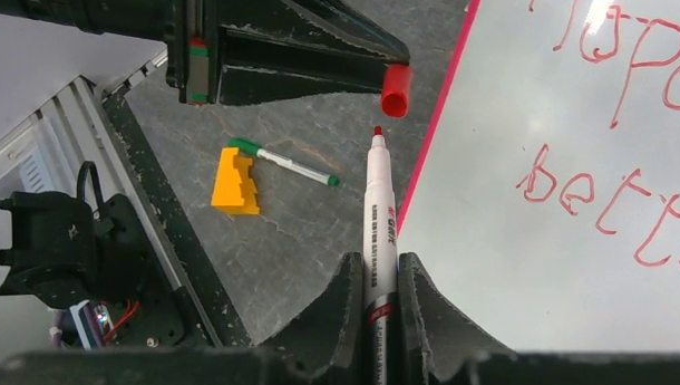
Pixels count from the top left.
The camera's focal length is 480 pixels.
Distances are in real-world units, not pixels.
Q1. I want to know how far pixel <444, 155> is from pixel <424, 53>. Tell me briefly.
A1. 0.214 m or so.

Q2. So how far away from us is pixel <116, 3> in this picture? Tell me briefly.
A2. 0.215 m from the camera.

Q3. So is pixel <444, 155> further from the camera than 0.2 m, would you say? Return a boolean.
A3. true

Q4. Pixel <222, 184> from pixel <459, 191>, distance? Tell me briefly.
A4. 0.264 m or so.

Q5. Estimate the camera's range to pixel <553, 281>. Tell me briefly.
A5. I'd estimate 0.296 m.

Q6. Determine whether pixel <424, 53> is positioned at a distance of less than 0.26 m from the camera. Return a boolean.
A6. false

Q7. How far into the scene is pixel <459, 191>, counting from the camera? Tell me briefly.
A7. 0.331 m.

